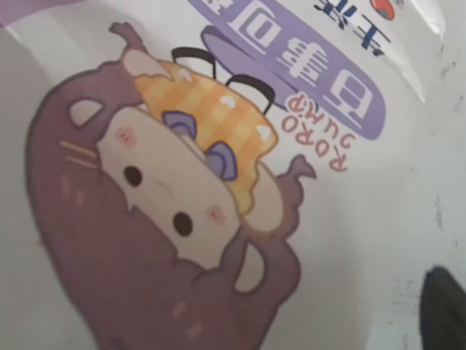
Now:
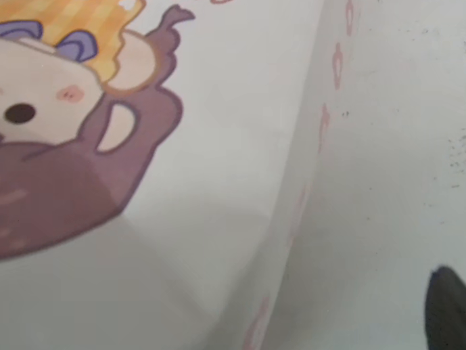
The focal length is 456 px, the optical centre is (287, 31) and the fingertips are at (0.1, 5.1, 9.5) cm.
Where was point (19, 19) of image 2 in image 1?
[182, 110]
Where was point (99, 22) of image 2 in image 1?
[239, 141]
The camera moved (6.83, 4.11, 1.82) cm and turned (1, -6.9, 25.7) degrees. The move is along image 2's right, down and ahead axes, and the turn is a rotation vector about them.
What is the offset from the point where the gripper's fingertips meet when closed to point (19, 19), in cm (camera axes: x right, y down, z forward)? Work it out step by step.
In image 1: (182, 110)
Lens distortion: small
Corrected for the turn = (182, 110) rotated by (-1, 6.9, -25.7) degrees = (282, 142)
Shift in x = 282 - 19 = 263 px
Pixels from centre = 282 - 287 = -5 px
Depth = (focal length * move right - pixels from centre * move ahead) / shift = (456 * 6.83 - (-5) * 1.82) / 263 = (3114.48 - (-9.1)) / 263 = 3123.58 / 263 = 11.9 cm
Right of the camera = (x - centre x) * depth / focal length = (19 - 287) * 11.9 / 456 = -7.0 cm
Down from the camera = (y - centre y) * depth / focal length = (19 - 31) * 11.9 / 456 = -0.3 cm
From the fingertips = (right, down, depth) - fingertips = (-7.0, -0.3, 11.9) - (0.1, 5.1, 9.5) = (-7.1, -5.4, 2.4) cm
Is that point where the fingertips would close? no
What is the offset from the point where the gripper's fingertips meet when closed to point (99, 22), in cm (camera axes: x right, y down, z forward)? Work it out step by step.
In image 1: (239, 141)
Lens distortion: small
Corrected for the turn = (239, 141) rotated by (-1, 6.9, -25.7) degrees = (347, 147)
Shift in x = 347 - 99 = 248 px
Pixels from centre = 347 - 287 = 60 px
Depth = (focal length * move right - pixels from centre * move ahead) / shift = (456 * 6.83 - 60 * 1.82) / 248 = (3114.48 - 109.2) / 248 = 3005.28 / 248 = 12.1 cm
Right of the camera = (x - centre x) * depth / focal length = (99 - 287) * 12.1 / 456 = -5.0 cm
Down from the camera = (y - centre y) * depth / focal length = (22 - 31) * 12.1 / 456 = -0.2 cm
From the fingertips = (right, down, depth) - fingertips = (-5.0, -0.2, 12.1) - (0.1, 5.1, 9.5) = (-5.1, -5.3, 2.6) cm
Is that point where the fingertips would close? no
